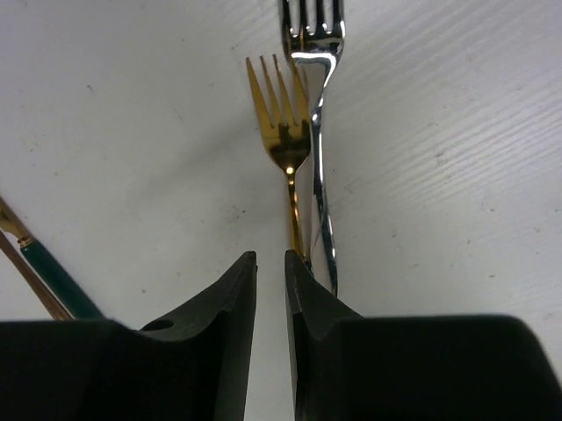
How far ahead of the fingertips is the silver fork near (x=307, y=46), measured along the gripper's pointing direction, in centimetres? No need to be exact.
Around 7 cm forward.
Could you tell me how far to the left or right the utensil near (x=79, y=306) is from the fingers, in centimetres? No need to be exact.
Just about 14 cm left.
How far are you from the gold fork near (x=285, y=135)? Measure from the fingertips. Answer in centimetres. No need to be exact.
About 6 cm from the gold fork near (x=285, y=135).
Report the depth value at the utensil near (x=79, y=306). Answer in centimetres. No need to be exact.
The depth is 24 cm.
Can you confirm the jaws are lined up with the silver fork near (x=307, y=46) to within 3.1 cm?
No.
